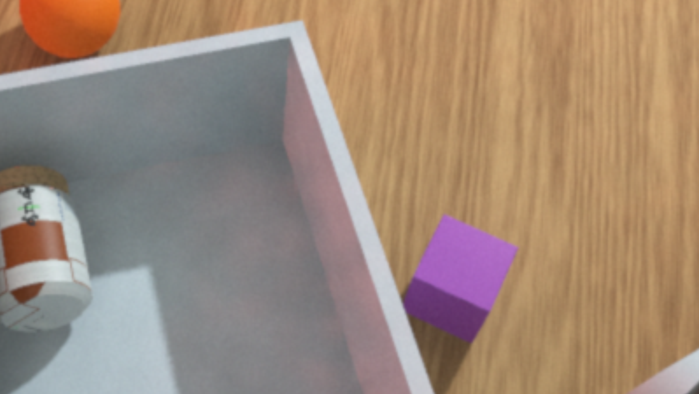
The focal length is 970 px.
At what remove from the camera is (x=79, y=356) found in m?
0.623

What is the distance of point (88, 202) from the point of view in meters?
0.682

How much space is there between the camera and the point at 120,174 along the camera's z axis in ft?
2.286

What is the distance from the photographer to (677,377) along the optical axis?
17.71 inches

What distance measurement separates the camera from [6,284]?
1.905 ft

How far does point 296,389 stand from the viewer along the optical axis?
0.627 m

